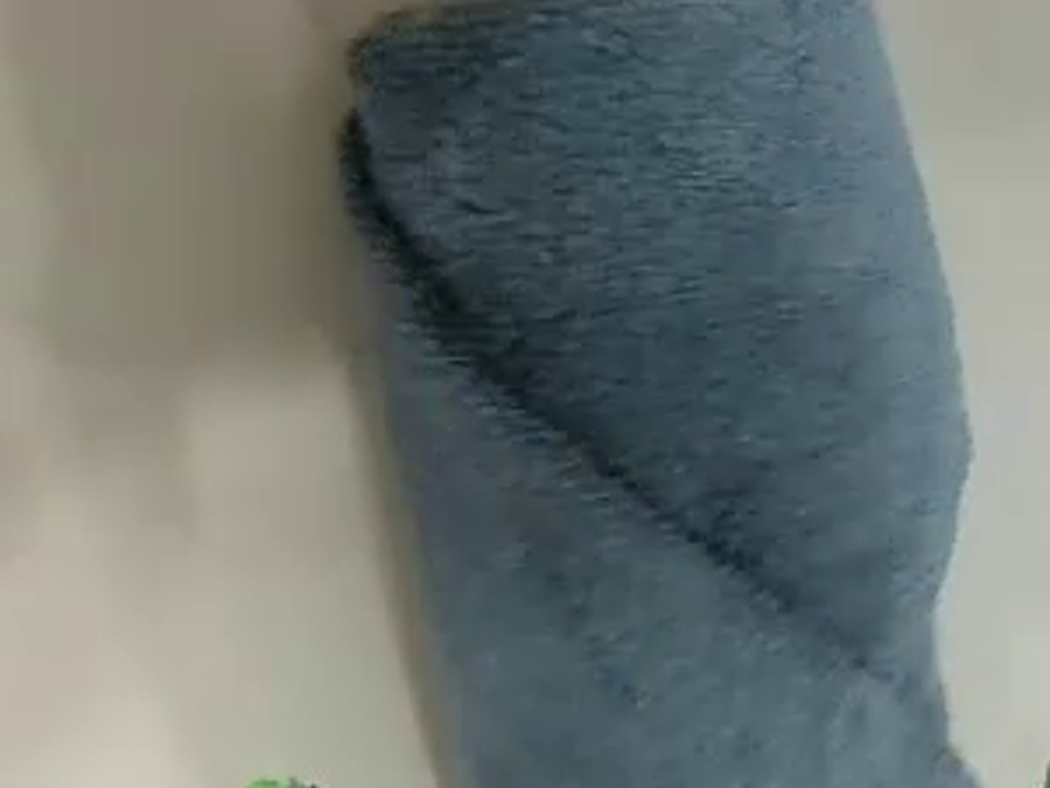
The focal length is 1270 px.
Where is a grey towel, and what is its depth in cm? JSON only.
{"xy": [638, 187], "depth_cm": 15.6}
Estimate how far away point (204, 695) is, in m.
0.211
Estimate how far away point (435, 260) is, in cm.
16.8
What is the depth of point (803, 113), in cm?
16.0
